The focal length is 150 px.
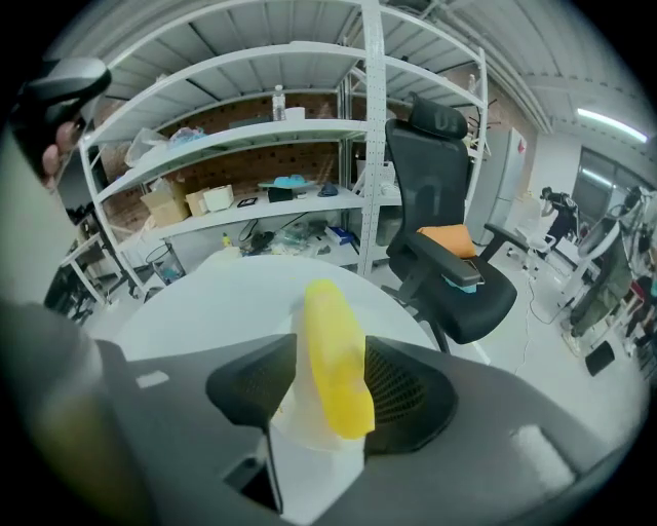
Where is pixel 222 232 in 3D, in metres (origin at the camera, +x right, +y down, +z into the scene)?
(-1.023, -0.255, 1.286)

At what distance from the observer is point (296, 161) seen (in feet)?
3.918

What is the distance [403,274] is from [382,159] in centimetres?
63.5

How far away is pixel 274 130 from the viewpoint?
0.577 m

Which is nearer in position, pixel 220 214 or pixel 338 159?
pixel 220 214

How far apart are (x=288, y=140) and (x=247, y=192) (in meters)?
0.578

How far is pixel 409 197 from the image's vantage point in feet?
1.787

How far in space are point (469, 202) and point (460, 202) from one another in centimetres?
67.4

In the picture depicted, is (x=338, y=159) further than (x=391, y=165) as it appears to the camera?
Yes

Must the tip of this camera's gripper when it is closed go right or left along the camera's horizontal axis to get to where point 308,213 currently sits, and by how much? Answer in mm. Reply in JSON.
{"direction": "left", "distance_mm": 192}

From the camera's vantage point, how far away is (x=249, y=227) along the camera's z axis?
1317 mm

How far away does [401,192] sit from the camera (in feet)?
1.768

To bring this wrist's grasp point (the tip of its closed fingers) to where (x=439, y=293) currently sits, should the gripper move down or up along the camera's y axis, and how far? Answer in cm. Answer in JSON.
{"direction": "down", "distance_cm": 6.2}

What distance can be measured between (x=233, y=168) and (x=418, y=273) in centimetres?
152.0

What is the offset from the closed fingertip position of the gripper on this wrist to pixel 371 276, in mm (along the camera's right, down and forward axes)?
(329, 83, 1080)

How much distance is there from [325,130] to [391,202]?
1.875 feet

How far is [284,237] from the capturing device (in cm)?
119.4

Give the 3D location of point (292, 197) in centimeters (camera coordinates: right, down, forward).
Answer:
(-22.3, -36.3, 85.9)

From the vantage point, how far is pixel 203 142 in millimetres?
510

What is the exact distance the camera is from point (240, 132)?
539 millimetres

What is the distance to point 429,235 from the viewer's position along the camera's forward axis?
0.591 m

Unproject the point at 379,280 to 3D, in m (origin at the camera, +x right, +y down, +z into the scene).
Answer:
(0.378, 0.164, 1.150)

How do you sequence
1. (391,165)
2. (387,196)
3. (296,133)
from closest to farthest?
(296,133), (387,196), (391,165)

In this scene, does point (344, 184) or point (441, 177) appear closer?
point (441, 177)

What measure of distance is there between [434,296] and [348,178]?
1210 mm

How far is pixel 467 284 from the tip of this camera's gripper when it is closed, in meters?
0.346

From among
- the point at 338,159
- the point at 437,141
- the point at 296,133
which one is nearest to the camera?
the point at 437,141
